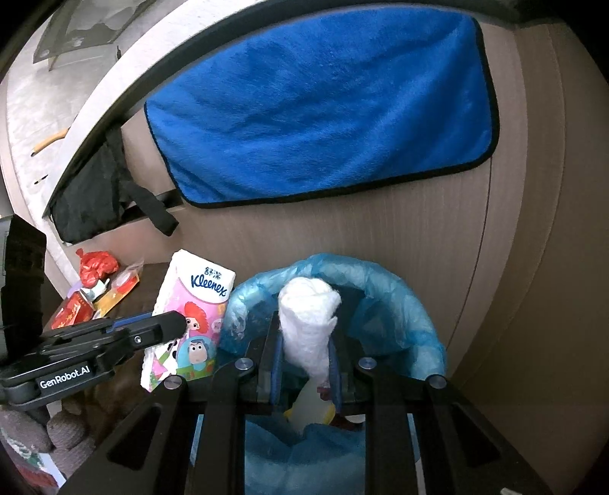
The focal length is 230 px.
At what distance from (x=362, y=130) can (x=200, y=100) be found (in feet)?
0.529

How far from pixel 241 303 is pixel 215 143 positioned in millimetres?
173

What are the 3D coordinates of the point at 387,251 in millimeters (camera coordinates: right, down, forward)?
(95, -8, 253)

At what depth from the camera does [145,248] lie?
0.375 meters

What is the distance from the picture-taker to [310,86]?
156 mm

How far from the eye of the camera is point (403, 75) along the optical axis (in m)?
0.131

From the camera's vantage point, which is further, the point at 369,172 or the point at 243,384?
the point at 369,172

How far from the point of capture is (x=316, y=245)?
0.272 m

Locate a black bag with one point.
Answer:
(95, 190)

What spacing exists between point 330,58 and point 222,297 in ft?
0.704

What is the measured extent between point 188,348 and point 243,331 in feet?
0.316

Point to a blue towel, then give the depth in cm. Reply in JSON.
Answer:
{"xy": [324, 110], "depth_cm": 16.8}

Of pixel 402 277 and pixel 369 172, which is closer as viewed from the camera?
pixel 369 172

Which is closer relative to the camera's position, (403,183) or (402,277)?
(403,183)

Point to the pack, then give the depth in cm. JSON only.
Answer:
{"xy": [194, 316], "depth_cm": 15.9}

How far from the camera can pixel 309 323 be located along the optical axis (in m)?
0.096

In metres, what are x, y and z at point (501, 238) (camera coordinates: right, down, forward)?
(0.228, -0.024, 0.199)

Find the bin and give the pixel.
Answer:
(312, 407)

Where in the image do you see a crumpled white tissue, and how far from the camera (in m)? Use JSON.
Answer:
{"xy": [308, 324], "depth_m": 0.096}

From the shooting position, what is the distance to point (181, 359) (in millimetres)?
146

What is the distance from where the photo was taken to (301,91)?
0.527 feet

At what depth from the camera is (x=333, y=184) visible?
20.7cm
